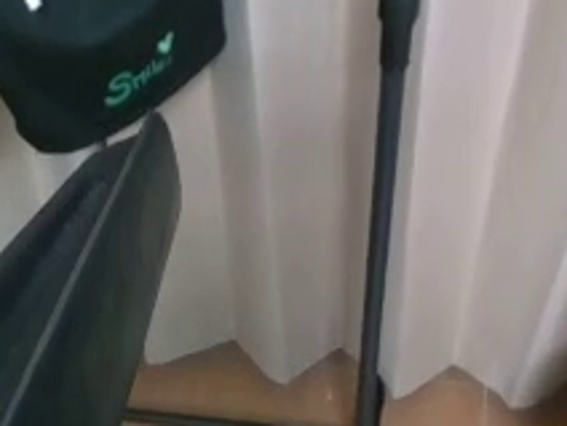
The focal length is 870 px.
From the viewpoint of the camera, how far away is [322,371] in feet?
4.679

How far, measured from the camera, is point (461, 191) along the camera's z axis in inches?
43.55

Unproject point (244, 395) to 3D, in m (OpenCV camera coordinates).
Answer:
(-0.057, 0.287, 1.395)

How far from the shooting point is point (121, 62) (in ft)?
2.819

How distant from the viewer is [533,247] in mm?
1131

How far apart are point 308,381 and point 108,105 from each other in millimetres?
685

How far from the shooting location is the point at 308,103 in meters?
1.047

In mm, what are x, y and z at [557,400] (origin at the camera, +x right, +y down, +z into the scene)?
(451, 311, 1380)

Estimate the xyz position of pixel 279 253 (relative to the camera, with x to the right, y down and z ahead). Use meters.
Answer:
(-0.003, 0.054, 1.179)

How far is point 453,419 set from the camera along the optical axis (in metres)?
1.361

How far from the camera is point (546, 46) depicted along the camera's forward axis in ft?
3.125

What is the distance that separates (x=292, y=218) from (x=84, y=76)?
393mm

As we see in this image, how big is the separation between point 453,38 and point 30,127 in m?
0.433

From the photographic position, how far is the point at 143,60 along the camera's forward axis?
34.63 inches

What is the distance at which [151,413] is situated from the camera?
137.0 cm

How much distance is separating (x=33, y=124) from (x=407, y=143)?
410mm

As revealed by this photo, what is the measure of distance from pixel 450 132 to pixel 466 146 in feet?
0.158
